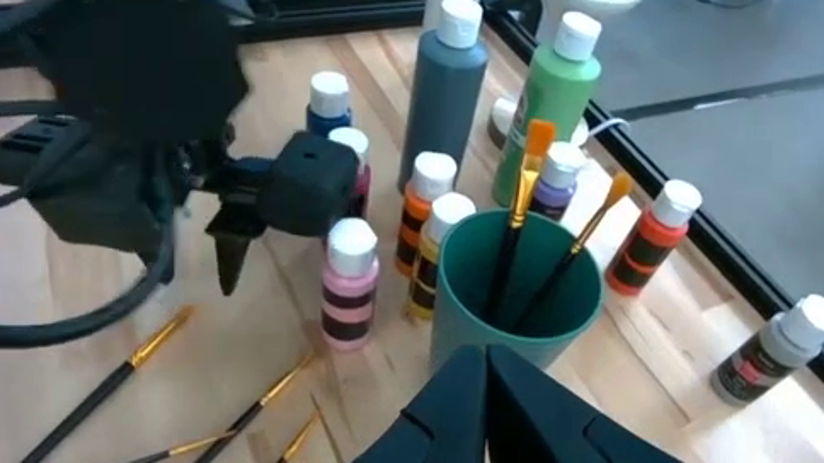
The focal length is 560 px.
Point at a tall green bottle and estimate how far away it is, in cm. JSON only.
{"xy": [566, 68], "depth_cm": 38.2}
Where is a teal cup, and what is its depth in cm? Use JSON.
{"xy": [566, 314], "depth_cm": 30.7}
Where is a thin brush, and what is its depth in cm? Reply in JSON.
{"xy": [145, 351], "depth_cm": 34.5}
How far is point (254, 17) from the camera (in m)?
0.548
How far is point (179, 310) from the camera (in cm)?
36.9
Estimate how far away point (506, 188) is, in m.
0.469
